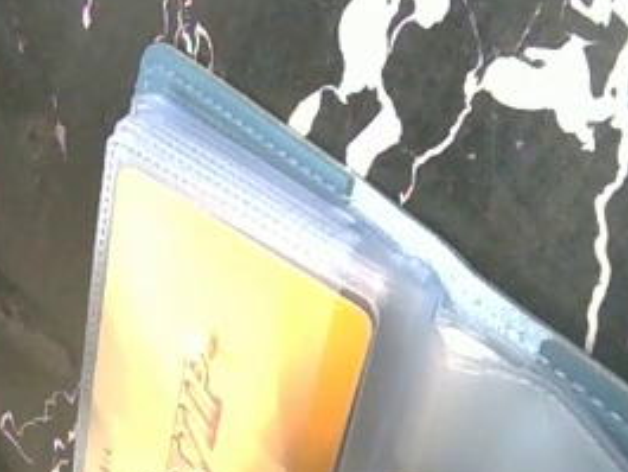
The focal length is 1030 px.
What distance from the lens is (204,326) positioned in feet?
0.542

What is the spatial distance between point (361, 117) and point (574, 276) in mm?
44

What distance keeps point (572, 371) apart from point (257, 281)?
5.0 cm

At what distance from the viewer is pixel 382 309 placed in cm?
14.2

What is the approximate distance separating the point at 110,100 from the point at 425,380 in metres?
0.103

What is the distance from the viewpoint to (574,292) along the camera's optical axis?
13.2 cm

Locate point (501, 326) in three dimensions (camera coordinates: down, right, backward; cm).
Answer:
(1.2, 2.5, -13.7)

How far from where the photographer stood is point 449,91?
0.145m

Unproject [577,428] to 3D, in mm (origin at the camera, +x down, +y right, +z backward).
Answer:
(24, 32, -125)

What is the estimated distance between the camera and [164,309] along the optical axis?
17.2 cm

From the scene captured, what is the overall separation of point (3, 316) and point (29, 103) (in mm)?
72

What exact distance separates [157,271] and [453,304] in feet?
0.177

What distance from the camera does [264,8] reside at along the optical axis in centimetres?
17.3

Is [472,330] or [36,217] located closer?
[472,330]

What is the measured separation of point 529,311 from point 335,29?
0.174ft

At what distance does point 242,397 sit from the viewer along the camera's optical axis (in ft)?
0.532

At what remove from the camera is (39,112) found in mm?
238

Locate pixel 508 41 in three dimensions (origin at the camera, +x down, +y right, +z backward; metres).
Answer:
(-0.024, 0.025, -0.136)

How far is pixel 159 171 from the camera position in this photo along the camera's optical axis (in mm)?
167
